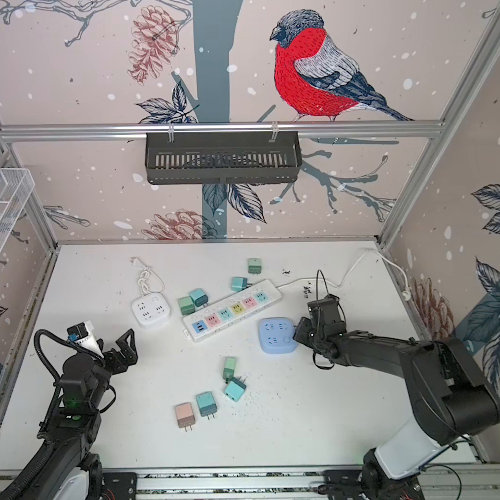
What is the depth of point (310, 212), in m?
1.201
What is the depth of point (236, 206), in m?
1.181
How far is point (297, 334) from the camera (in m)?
0.895
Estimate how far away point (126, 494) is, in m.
0.741
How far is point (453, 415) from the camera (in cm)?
46.0
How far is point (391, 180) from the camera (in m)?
1.091
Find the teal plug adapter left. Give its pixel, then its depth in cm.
(200, 298), 105.1 cm
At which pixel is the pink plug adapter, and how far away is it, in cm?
(185, 417), 83.3 cm
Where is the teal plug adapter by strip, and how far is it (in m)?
(237, 284), 1.090 m
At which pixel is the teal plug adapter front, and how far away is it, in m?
(208, 407), 0.846 m
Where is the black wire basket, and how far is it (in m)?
(183, 160), 1.079 m
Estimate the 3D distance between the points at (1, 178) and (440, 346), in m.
1.039
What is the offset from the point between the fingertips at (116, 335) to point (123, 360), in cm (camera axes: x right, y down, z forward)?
3.4, 3.9, -8.3
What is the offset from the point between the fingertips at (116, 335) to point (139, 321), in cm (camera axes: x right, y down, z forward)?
2.9, -1.6, 14.5
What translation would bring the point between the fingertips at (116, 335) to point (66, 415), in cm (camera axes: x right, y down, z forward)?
-4.9, 11.2, -20.1
